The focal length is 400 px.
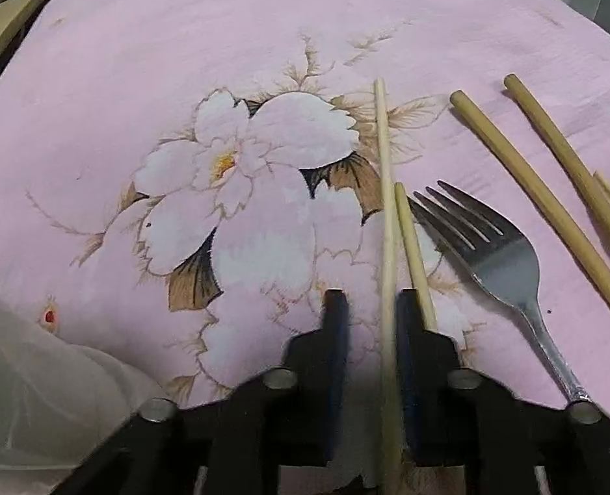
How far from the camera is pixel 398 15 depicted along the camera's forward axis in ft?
0.710

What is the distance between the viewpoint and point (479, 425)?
0.066m

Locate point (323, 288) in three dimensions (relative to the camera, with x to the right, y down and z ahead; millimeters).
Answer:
(6, 13, 131)

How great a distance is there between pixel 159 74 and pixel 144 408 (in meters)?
0.187

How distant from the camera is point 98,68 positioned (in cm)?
21.3

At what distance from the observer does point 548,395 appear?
105 mm

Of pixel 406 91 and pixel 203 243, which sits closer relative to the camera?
pixel 203 243

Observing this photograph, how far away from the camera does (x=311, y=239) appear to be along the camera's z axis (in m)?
0.141

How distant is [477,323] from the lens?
0.122 m

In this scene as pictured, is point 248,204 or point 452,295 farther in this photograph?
point 248,204

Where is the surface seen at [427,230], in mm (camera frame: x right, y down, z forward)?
(45, -6, 142)

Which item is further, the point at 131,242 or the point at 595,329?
the point at 131,242

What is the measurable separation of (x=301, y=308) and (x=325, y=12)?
0.627 ft

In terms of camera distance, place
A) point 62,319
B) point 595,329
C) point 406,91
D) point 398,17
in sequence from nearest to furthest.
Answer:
point 595,329, point 62,319, point 406,91, point 398,17

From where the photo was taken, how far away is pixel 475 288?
5.04 inches

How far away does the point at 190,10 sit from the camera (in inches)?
9.20

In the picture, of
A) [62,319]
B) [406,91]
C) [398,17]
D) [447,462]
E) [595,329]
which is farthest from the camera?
[398,17]

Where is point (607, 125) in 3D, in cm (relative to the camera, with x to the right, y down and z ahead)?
(15.2, -5.9, 15.2)

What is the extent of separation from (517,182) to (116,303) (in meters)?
0.166

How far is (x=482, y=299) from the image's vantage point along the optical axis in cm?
12.6

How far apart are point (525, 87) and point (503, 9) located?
10.4 cm

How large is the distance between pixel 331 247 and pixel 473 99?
0.354ft

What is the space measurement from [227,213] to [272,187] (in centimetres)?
2.0
